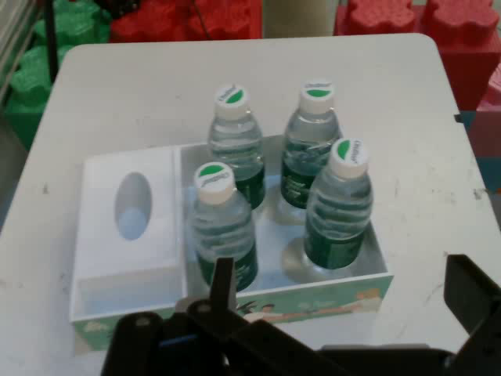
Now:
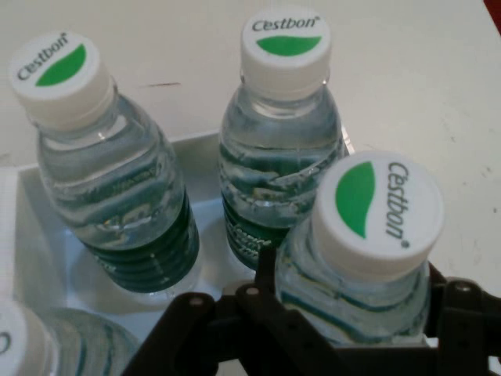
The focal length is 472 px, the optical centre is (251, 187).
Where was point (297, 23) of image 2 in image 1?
[322, 85]
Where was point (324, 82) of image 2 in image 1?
[331, 108]
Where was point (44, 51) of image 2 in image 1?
[227, 91]
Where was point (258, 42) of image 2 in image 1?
[307, 91]
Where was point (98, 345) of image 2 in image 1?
[240, 197]
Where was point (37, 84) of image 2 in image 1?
[226, 102]
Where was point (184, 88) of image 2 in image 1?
[255, 113]
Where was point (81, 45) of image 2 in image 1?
[241, 90]
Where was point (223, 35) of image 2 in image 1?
[280, 83]
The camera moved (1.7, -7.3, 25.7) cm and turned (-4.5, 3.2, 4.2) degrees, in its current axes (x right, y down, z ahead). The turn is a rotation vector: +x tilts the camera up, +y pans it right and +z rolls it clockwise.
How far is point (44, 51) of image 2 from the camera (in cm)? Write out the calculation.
Same point in image 1: (227, 91)
Lens distortion: small
Without the rotation = (227, 91) rotated by (4.5, -3.2, -4.2) degrees = (191, 54)
Parallax in x = 191 - 44 = 147 px
Pixels from centre = 191 - 251 = -60 px
Depth = (focal length * move right - pixels from centre * move ahead) / parallax = (472 * 1.7 - (-60) * 25.7) / 147 = (802.4 - (-1542)) / 147 = 2344.4 / 147 = 15.9 cm
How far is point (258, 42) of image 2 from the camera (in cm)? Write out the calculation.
Same point in image 1: (307, 91)
Lens distortion: small
Without the rotation = (307, 91) rotated by (4.5, -3.2, -4.2) degrees = (273, 49)
Parallax in x = 273 - 258 = 15 px
Pixels from centre = 273 - 251 = 22 px
Depth = (focal length * move right - pixels from centre * move ahead) / parallax = (472 * 1.7 - 22 * 25.7) / 15 = (802.4 - 565.4) / 15 = 237 / 15 = 15.8 cm
